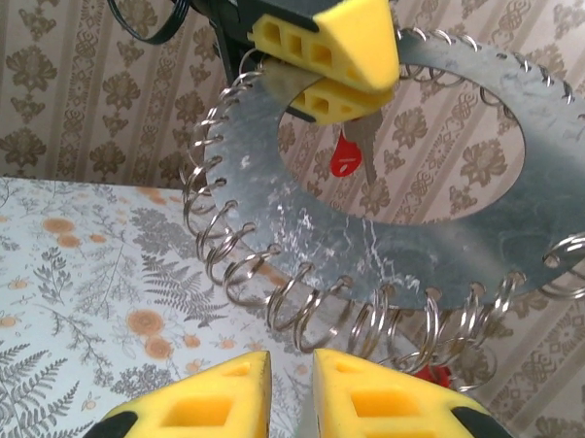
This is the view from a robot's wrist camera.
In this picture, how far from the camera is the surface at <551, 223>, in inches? The surface at <551, 223> sits about 4.2 inches away.
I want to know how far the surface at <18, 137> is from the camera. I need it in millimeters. Its depth is about 640 millimeters.
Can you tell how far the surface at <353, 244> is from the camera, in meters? I'd estimate 0.108 meters.
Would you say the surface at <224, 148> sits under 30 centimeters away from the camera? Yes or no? Yes
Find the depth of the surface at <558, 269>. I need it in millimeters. About 99 millimeters.
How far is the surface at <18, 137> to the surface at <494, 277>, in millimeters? Close to 768 millimeters.
